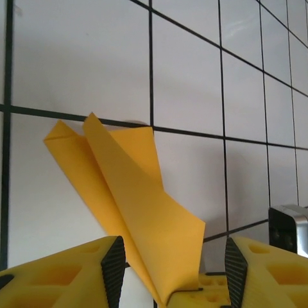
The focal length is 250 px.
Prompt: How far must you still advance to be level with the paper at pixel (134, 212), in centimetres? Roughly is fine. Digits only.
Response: 6

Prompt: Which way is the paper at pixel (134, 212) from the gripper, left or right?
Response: left

